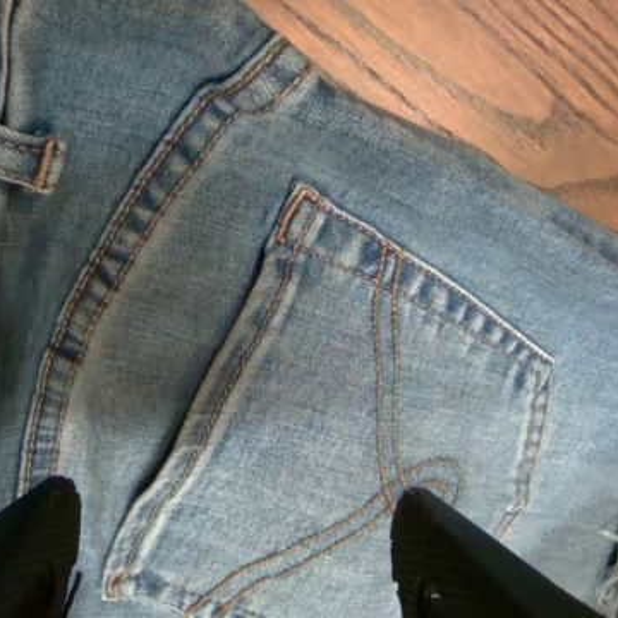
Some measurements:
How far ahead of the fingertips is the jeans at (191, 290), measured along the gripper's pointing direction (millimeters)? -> 53
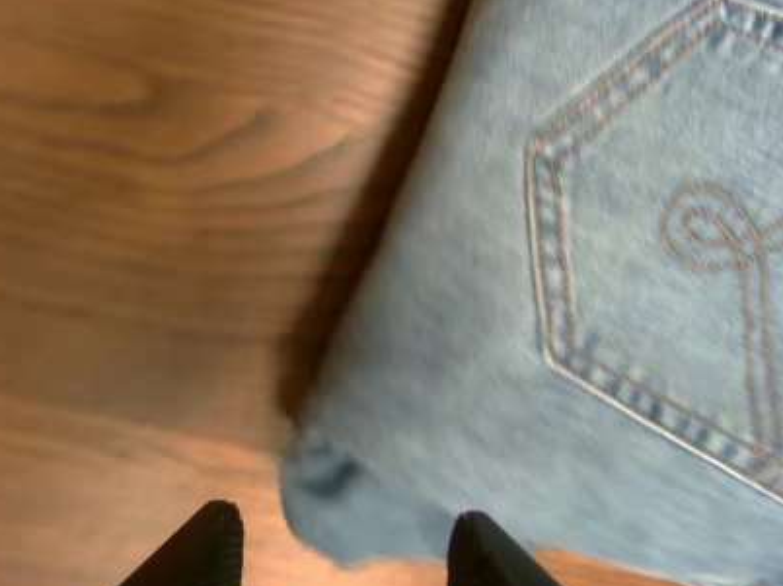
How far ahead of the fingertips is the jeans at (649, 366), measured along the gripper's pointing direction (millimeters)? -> 132
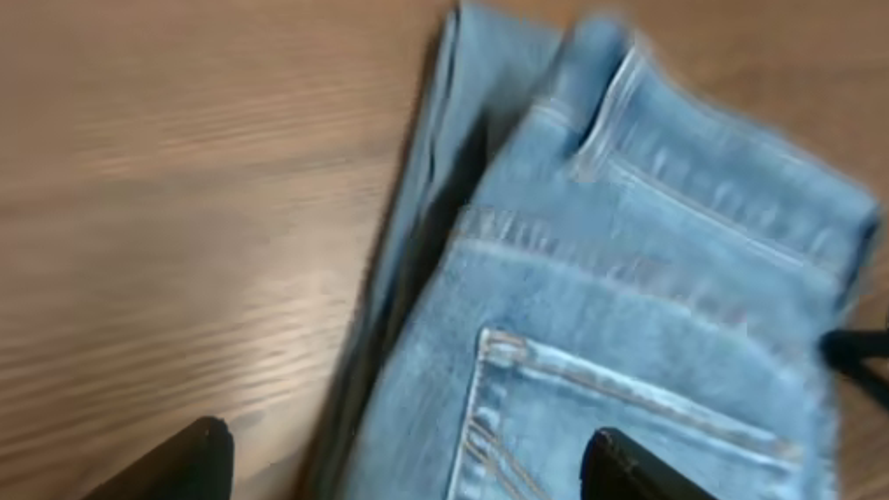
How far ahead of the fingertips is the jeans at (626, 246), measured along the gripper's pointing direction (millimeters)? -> 138
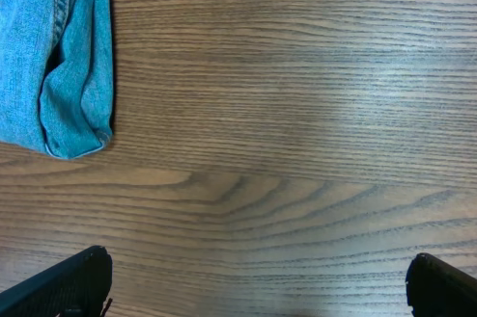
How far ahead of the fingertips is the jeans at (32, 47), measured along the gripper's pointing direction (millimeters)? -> 141
